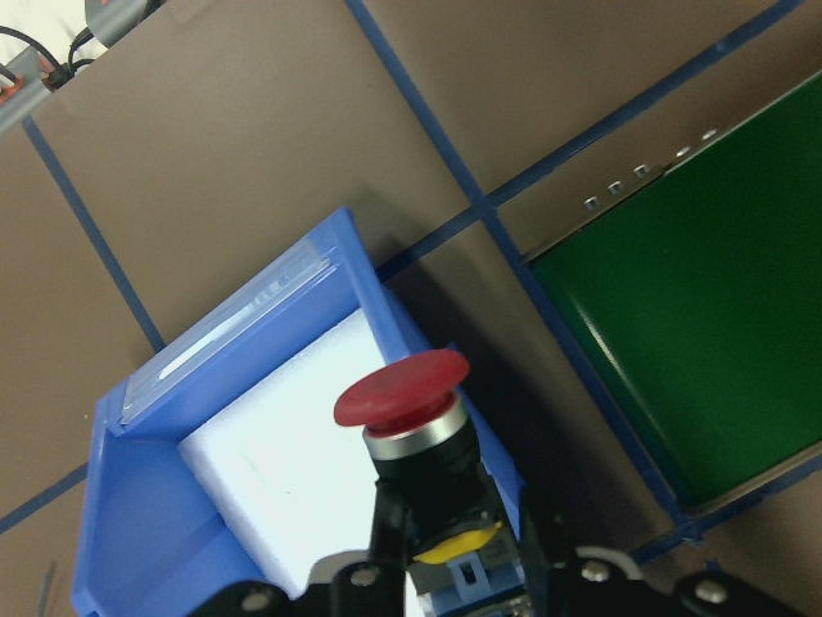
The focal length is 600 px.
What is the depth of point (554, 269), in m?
0.305
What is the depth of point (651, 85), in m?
0.358
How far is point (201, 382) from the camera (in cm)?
35.6
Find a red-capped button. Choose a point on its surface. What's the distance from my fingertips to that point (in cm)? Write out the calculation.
Where the fingertips would meet: at (460, 524), depth ≈ 16.0 cm
Red-capped button: at (409, 392), depth ≈ 15.2 cm
Forward = object depth - fingertip depth = 15.2 - 16.0 = -0.8 cm
Right of the fingertips ≈ -1.4 cm
Down from the fingertips ≈ -3.7 cm
Distance = sqrt(forward^2 + right^2 + down^2) = sqrt((-0.8)^2 + (-1.4)^2 + (-3.7)^2) = 4.0 cm
